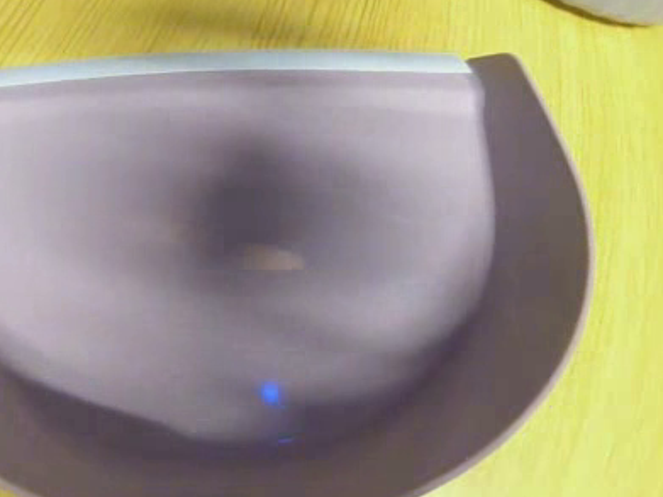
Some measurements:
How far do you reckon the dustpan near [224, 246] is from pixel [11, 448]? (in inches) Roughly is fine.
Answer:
They're about 3 inches apart.
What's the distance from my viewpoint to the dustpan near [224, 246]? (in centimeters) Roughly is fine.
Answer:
I'd estimate 16 centimeters.
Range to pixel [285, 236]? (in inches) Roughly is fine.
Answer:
6 inches or so.
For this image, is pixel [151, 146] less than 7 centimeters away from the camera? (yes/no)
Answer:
No
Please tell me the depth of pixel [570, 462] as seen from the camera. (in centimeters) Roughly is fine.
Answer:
17 centimeters or so.
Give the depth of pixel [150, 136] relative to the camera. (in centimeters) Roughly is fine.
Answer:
I'd say 16 centimeters.
